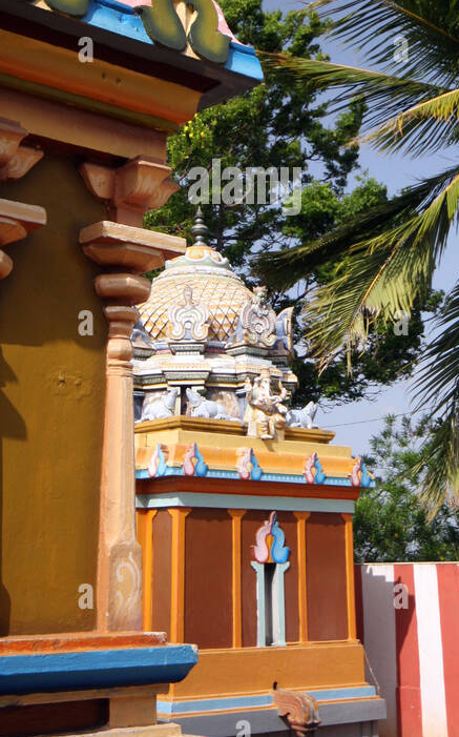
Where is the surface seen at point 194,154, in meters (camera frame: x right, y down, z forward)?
(-0.66, -4.05, 19.91)

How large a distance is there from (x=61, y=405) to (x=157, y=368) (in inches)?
370

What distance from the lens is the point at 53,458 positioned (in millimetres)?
3932

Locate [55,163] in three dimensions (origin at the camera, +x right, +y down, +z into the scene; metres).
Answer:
(-0.68, -0.80, 4.13)

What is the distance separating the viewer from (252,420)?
12.6 m

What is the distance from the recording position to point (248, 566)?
1194cm

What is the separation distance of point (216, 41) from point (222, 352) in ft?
31.8

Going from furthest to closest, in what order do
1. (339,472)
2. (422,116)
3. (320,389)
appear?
(320,389), (339,472), (422,116)

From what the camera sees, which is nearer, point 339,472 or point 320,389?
point 339,472

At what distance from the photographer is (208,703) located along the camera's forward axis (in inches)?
435

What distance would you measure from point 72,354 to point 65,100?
0.97 metres

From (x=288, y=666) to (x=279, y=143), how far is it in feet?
40.8

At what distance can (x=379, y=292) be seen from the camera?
1023 centimetres

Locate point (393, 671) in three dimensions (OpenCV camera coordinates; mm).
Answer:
(2034, 3712, 13770)

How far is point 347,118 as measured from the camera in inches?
847

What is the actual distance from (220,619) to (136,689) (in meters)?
7.78

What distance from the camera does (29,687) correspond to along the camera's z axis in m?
3.56

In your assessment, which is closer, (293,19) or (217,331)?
(217,331)

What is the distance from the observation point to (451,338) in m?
10.6

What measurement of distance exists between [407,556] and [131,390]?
60.0ft

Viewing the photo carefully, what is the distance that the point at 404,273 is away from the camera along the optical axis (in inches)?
403

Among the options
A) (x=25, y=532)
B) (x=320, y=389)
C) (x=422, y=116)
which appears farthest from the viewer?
(x=320, y=389)

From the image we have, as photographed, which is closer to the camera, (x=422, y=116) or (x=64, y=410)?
(x=64, y=410)
